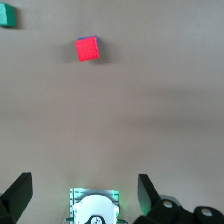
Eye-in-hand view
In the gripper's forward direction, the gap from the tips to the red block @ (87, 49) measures 12.0 inches.
